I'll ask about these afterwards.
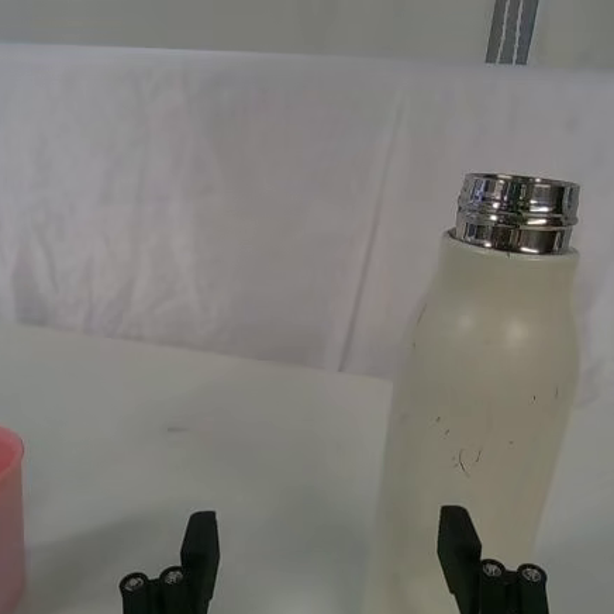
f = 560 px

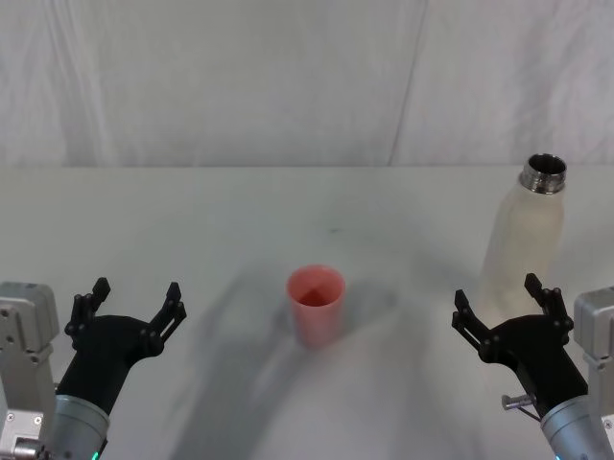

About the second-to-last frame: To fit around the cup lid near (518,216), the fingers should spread 2.4 cm.
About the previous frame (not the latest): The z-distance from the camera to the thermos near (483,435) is 19.4 cm.
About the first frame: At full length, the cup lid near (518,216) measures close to 3.8 cm.
